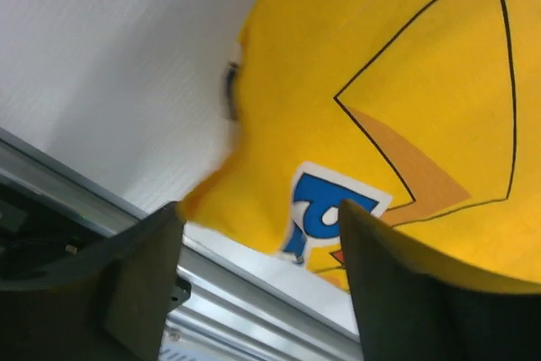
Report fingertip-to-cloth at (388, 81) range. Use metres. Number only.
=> 0.100
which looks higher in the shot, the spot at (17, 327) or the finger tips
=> the finger tips
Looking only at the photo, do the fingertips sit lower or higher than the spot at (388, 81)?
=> lower
